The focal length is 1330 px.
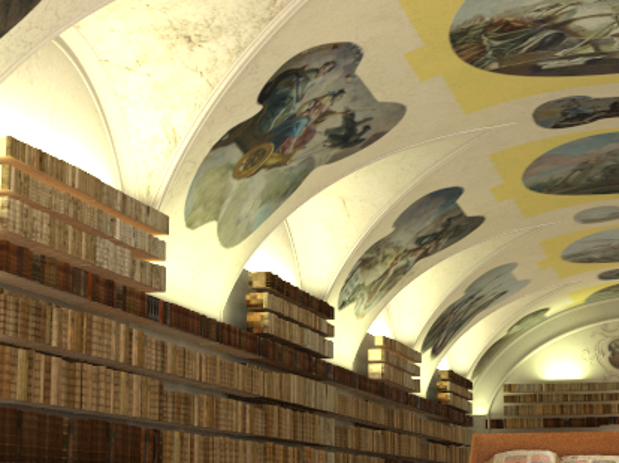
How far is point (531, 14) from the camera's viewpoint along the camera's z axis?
54.4 feet

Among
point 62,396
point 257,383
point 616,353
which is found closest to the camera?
point 62,396

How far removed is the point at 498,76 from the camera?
18.7 meters

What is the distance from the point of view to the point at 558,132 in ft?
71.6

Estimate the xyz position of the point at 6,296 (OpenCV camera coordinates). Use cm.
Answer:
(-271, 58, 1187)

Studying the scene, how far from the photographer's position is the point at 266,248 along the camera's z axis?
21.7 meters

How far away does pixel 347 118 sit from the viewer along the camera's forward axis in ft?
59.8

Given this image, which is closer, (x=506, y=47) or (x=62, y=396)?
(x=62, y=396)

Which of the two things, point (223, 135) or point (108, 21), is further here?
point (223, 135)

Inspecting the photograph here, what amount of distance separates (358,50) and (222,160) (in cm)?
220

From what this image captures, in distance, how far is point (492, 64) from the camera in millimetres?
18188

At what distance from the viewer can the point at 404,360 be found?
28835 mm

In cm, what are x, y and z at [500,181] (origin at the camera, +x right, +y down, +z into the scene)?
(346, -91, 2406)

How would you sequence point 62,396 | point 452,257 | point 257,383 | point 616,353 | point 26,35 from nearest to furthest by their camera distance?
point 26,35 → point 62,396 → point 257,383 → point 452,257 → point 616,353

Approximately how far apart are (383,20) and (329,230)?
766 centimetres

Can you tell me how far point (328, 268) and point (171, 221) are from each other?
23.4 feet

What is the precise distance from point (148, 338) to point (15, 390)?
321 centimetres

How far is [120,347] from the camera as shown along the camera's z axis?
1426cm

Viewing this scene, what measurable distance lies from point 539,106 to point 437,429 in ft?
44.9

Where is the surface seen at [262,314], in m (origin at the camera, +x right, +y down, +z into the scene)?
(-0.69, 1.22, 19.45)

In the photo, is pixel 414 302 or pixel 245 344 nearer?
pixel 245 344

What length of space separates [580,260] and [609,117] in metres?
12.4

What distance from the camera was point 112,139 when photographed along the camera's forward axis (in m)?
16.0
